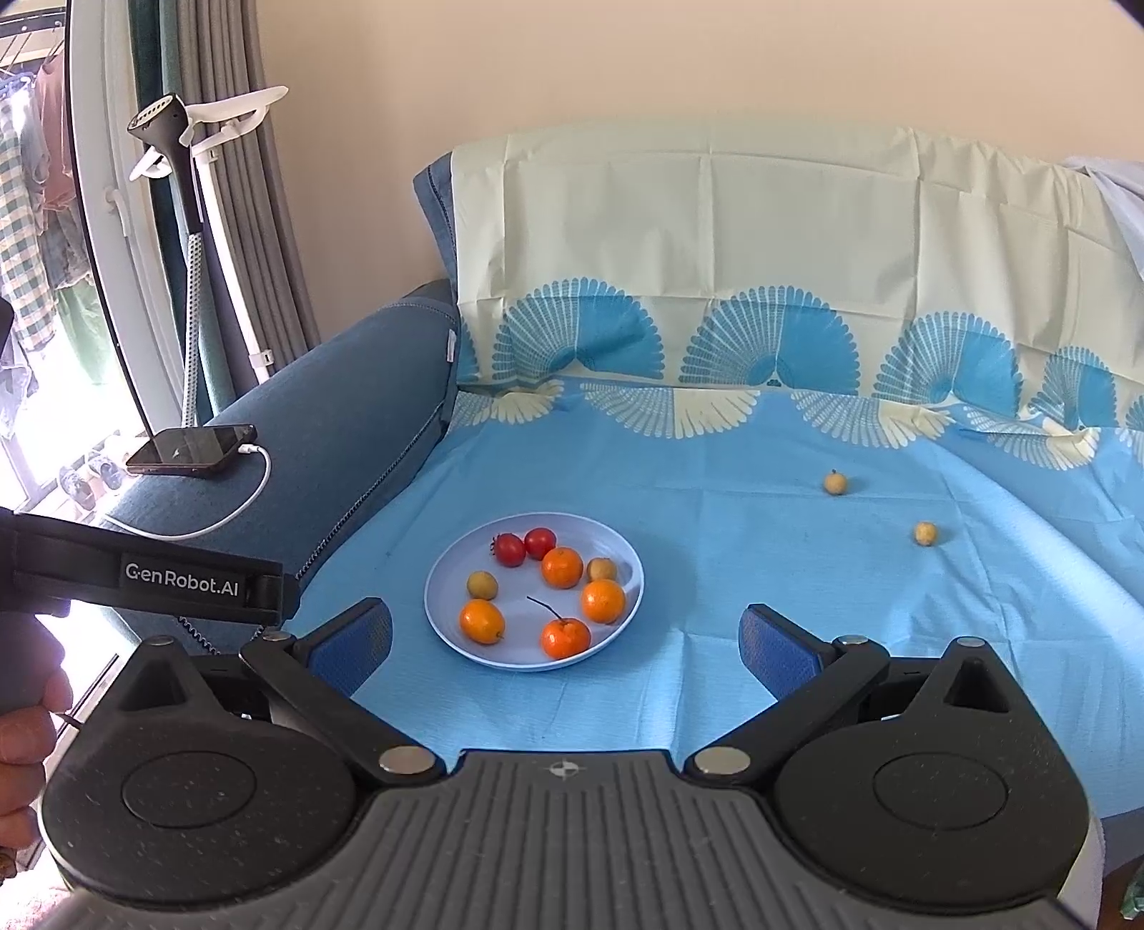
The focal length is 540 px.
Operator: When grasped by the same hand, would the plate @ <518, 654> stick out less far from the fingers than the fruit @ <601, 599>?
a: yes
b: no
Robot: b: no
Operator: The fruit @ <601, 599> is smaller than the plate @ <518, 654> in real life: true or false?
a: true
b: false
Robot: a: true
